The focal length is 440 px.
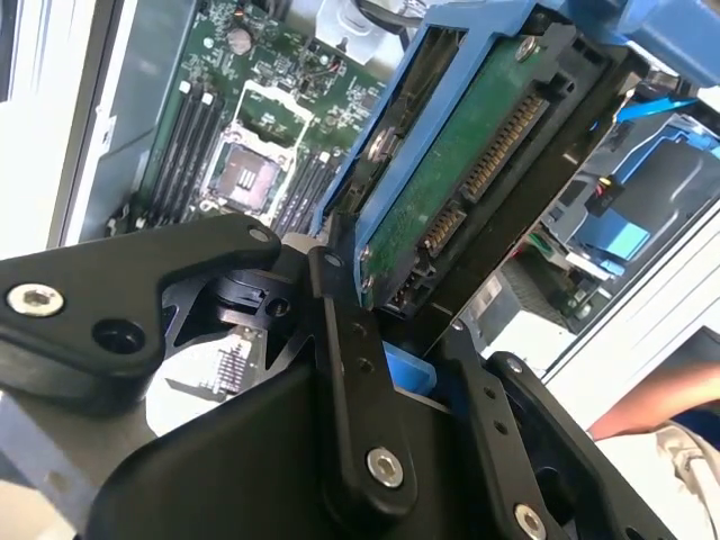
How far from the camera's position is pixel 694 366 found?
843 mm

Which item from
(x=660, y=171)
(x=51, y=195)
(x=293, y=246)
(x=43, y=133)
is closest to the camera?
(x=293, y=246)

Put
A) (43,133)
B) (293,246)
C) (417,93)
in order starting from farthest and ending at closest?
1. (43,133)
2. (417,93)
3. (293,246)

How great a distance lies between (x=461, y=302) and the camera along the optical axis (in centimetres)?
10.6

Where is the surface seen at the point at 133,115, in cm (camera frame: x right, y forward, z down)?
(-17.9, 34.6, -12.5)

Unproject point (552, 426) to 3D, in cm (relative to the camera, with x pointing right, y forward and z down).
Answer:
(4.3, 9.8, 3.4)

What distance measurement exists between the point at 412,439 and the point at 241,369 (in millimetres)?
543

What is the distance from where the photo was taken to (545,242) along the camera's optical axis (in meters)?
0.417

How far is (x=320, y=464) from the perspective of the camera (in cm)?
6.6

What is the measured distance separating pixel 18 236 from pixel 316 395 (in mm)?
562

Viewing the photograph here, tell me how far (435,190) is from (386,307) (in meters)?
0.031

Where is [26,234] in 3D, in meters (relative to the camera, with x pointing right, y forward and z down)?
(-0.374, 0.492, -0.044)

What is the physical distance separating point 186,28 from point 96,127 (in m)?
0.154

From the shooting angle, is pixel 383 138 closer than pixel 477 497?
No

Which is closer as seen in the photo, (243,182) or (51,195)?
(51,195)

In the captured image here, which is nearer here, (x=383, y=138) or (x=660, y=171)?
(x=383, y=138)

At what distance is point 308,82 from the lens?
398 mm

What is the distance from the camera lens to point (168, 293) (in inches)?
3.29

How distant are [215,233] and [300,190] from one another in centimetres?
36.7

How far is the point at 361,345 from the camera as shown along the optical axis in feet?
0.281

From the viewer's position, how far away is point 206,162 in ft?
1.434

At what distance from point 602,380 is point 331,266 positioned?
2.170 feet

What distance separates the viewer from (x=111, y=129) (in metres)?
0.319
